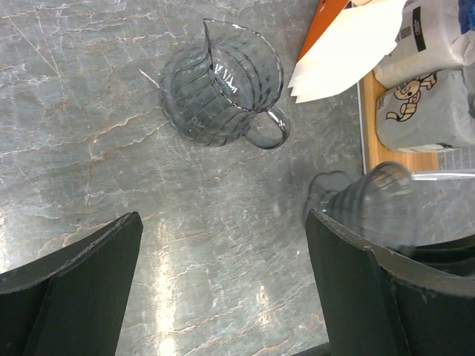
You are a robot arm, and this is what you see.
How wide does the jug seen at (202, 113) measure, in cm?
12.1cm
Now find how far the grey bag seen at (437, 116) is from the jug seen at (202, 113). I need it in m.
0.313m
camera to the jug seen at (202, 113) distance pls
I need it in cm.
29.5cm
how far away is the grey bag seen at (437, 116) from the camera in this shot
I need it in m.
0.407m
